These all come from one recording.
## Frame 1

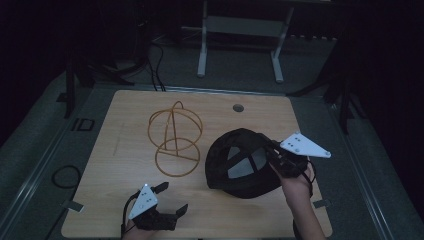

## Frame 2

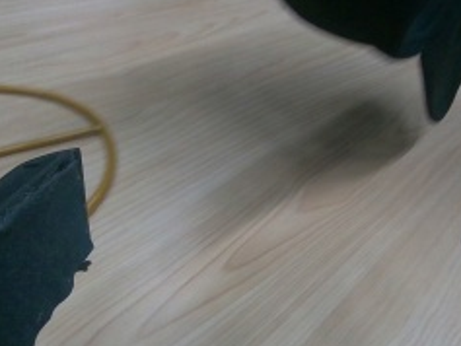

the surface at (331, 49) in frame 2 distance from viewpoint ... 16.3in
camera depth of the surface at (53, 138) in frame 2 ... 9.7in
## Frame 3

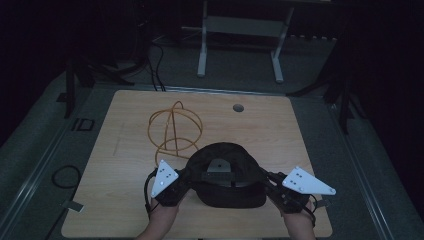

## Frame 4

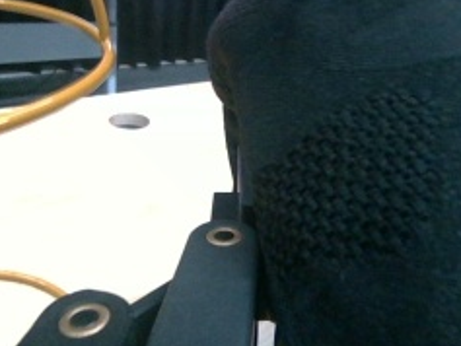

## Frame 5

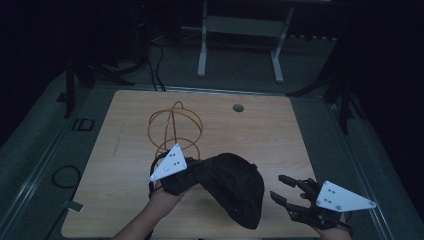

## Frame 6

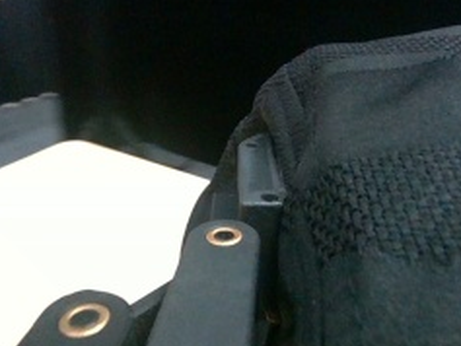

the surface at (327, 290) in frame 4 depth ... 2.5in
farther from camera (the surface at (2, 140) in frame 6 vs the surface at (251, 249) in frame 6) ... the surface at (2, 140) in frame 6
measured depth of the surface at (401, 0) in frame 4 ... 2.6in
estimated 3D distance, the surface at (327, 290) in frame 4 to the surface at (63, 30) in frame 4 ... 73.0in
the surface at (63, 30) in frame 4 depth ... 66.1in
